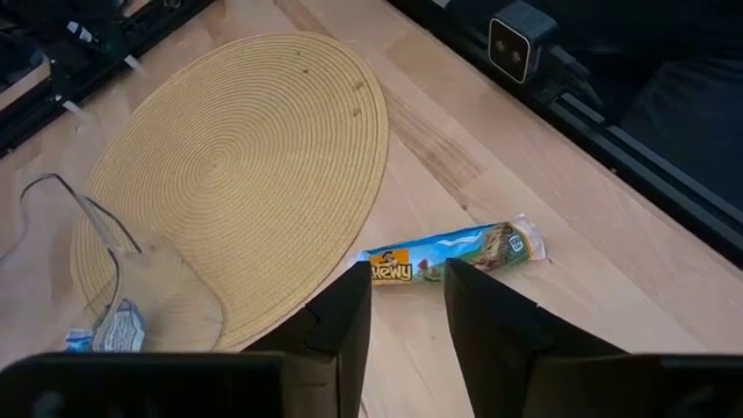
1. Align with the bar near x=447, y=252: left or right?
right
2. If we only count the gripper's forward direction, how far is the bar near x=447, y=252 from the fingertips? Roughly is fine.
about 14 centimeters
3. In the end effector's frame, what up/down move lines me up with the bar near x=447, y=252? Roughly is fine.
down 6 centimeters
